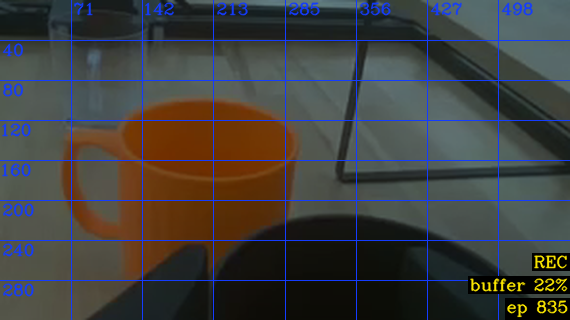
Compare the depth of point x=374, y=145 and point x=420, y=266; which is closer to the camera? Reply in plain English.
Point x=420, y=266 is closer to the camera.
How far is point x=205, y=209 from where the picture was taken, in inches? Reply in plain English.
Close to 10 inches.
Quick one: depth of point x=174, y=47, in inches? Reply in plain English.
26 inches or so.
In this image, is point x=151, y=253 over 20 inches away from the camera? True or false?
False.
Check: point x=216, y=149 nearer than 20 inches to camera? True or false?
True.
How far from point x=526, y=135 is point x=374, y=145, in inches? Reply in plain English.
Estimated: 6 inches.
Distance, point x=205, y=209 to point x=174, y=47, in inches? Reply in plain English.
Just about 18 inches.
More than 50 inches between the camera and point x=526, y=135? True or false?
False.
